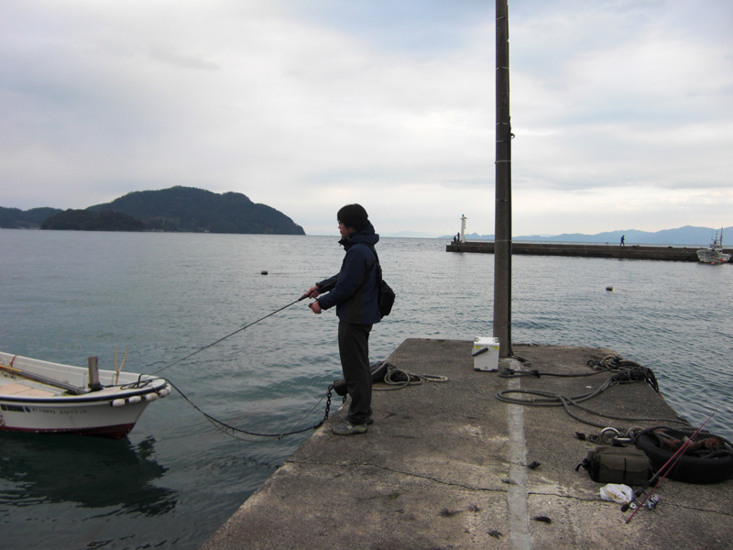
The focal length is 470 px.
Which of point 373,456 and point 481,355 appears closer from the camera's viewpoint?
point 373,456

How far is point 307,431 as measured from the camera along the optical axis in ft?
25.1

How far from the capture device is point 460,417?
16.6 feet

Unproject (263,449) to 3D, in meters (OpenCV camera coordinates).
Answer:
(-1.50, 2.54, 6.86)

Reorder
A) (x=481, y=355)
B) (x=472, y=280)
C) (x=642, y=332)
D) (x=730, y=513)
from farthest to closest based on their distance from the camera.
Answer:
1. (x=472, y=280)
2. (x=642, y=332)
3. (x=481, y=355)
4. (x=730, y=513)

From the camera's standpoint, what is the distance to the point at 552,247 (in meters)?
77.0

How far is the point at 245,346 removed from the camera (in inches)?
541

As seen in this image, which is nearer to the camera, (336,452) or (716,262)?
(336,452)

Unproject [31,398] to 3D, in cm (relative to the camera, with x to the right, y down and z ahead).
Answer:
(-489, 180, 689)

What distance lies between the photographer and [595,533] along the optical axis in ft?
9.69

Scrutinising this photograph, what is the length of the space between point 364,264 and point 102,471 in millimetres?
4961

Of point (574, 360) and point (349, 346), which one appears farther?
point (574, 360)

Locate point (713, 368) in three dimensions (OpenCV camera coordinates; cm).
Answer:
(850, 230, 1156)

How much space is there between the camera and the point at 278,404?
8867 mm

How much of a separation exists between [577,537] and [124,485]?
18.1ft

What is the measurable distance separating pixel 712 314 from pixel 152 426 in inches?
898

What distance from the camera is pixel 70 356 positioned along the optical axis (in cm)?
1293

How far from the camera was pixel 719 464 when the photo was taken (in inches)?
139

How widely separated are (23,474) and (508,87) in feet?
29.1

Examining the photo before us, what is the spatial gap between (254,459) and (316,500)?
345 centimetres

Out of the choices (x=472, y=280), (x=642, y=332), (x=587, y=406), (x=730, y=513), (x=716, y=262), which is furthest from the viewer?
(x=716, y=262)

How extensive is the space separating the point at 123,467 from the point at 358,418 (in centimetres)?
396

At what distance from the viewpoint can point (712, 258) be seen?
57.8 metres
